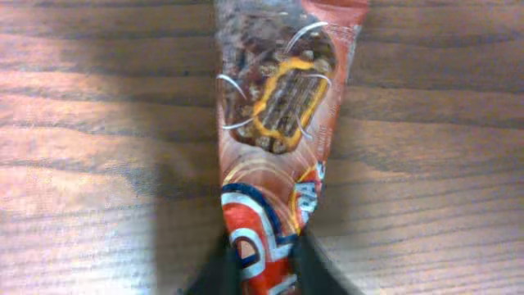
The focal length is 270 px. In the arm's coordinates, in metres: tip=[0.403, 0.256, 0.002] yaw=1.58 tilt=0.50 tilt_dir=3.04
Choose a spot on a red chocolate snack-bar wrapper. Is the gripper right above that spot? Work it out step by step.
Red chocolate snack-bar wrapper: at (278, 106)
Spot straight below the gripper: (259, 244)
Error right in the image ~ 0.004 m
Error up in the image ~ 0.046 m
Image right, in the arm's axes = (cos(yaw), sin(yaw)) = (cos(1.58), sin(1.58)) = (-0.009, 1.000)
Image up, in the arm's axes = (-sin(yaw), cos(yaw)) = (-1.000, -0.009)
Move = error right * image right + error up * image up = 0.004 * (-0.009, 1.000) + 0.046 * (-1.000, -0.009) = (-0.046, 0.004) m
Target = tip + move = (0.403, 0.256) + (-0.046, 0.004) = (0.357, 0.260) m
Distance to move = sqrt((-0.046)**2 + 0.004**2) = 0.046 m
Lined up (within 0.02 m)? 0.046 >= 0.02, so no
